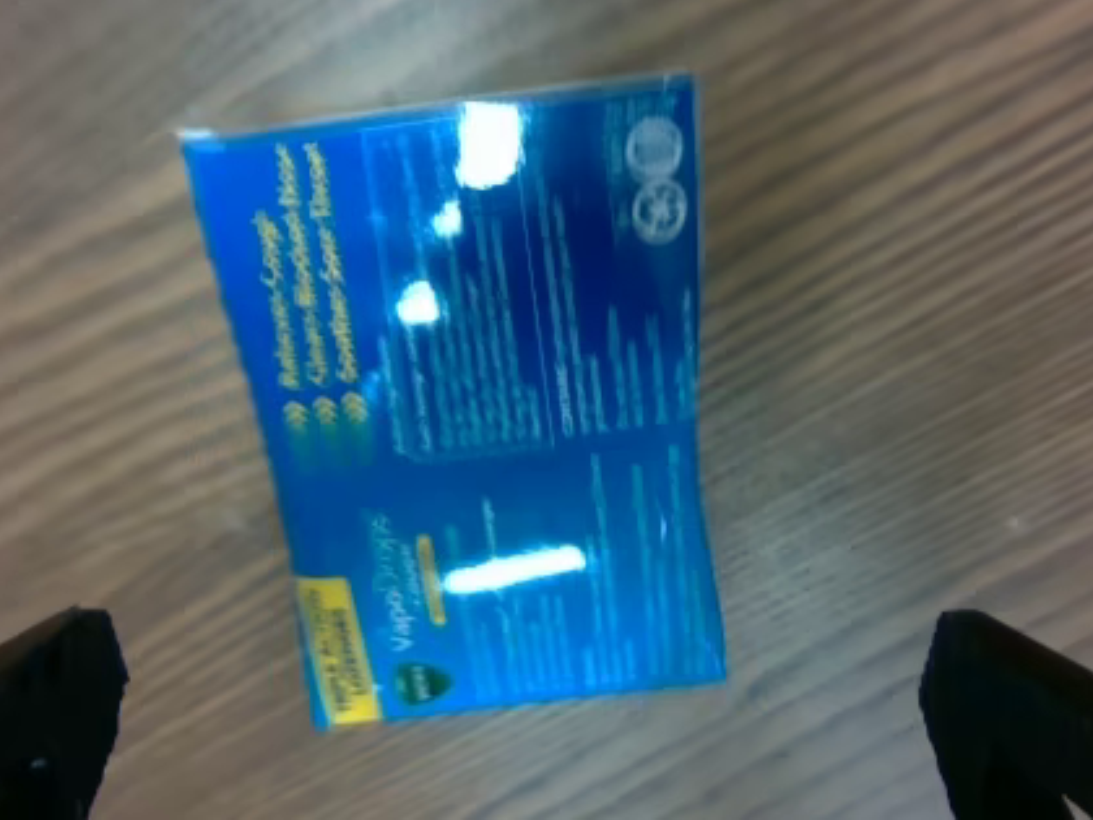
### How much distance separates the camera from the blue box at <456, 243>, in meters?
Around 0.134 m.

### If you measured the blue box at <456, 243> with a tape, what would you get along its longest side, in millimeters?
Around 107 mm.

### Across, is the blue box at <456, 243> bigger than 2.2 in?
Yes.

